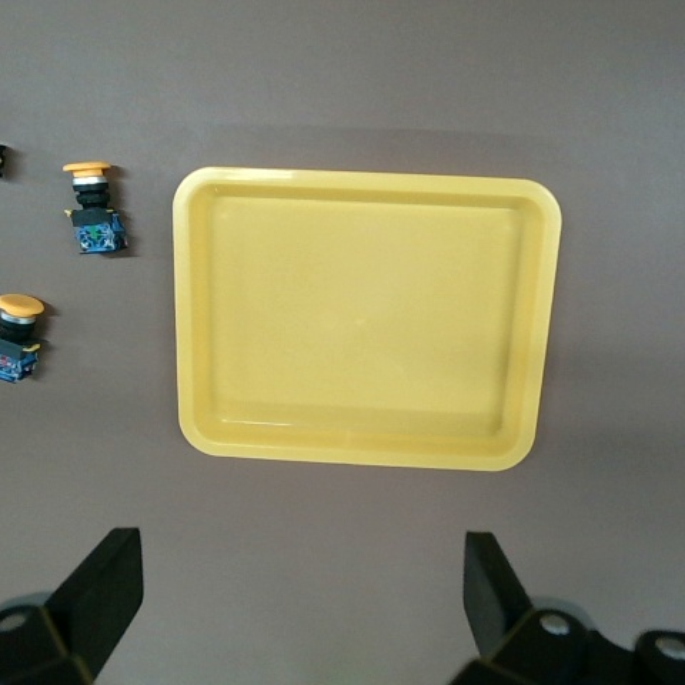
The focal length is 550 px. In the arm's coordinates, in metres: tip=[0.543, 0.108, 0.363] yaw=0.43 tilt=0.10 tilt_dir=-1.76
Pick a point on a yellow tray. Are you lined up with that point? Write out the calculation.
Yellow tray: at (363, 313)
Spot straight below the gripper: (352, 332)
Gap right in the image ≈ 0.011 m
Gap up in the image ≈ 0.018 m
Image right, in the arm's axes = (cos(yaw), sin(yaw)) = (cos(0.43), sin(0.43)) = (0.909, 0.417)
Image up, in the arm's axes = (-sin(yaw), cos(yaw)) = (-0.417, 0.909)
Move = gap right × image right + gap up × image up = 0.011 × (0.909, 0.417) + 0.018 × (-0.417, 0.909) = (0.002, 0.021) m
Target = tip + move = (0.543, 0.108) + (0.002, 0.021) = (0.545, 0.129) m
Distance to move = √(0.002² + 0.021²) = 0.021 m
Lined up (within 0.02 m)? 0.021 ≥ 0.02, so no
